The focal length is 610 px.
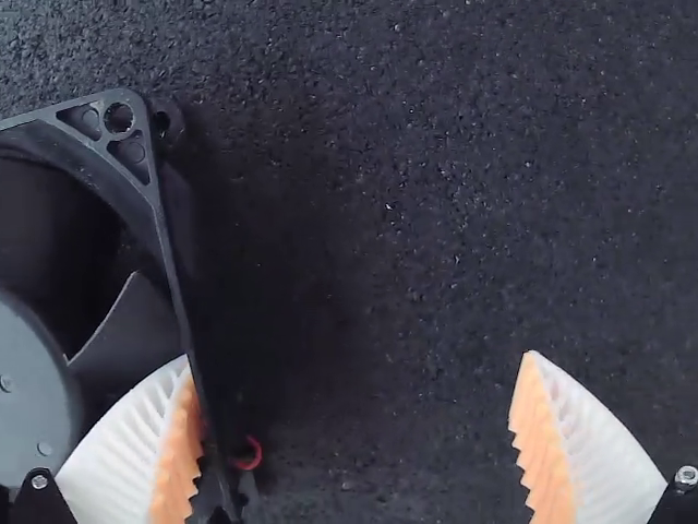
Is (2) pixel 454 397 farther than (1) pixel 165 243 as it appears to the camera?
Yes

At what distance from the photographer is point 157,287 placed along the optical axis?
0.10m

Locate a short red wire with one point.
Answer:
(257, 454)

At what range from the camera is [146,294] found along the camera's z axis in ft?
0.31

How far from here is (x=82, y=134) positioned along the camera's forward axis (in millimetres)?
80

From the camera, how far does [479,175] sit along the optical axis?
0.385 ft

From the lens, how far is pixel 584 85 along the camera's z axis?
0.11 meters

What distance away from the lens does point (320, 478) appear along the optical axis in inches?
5.16

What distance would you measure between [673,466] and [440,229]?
0.10 metres

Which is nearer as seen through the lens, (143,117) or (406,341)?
(143,117)

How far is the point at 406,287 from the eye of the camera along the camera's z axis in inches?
4.79

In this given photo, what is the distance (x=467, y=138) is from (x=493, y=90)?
12 mm

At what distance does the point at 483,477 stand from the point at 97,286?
0.313 ft

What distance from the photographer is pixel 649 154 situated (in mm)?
117

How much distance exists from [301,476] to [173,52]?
3.81 inches

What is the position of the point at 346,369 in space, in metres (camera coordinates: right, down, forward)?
(-0.002, 0.020, 0.125)

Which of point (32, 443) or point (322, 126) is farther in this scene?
point (322, 126)

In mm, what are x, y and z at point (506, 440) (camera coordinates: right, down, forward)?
(34, 38, 131)
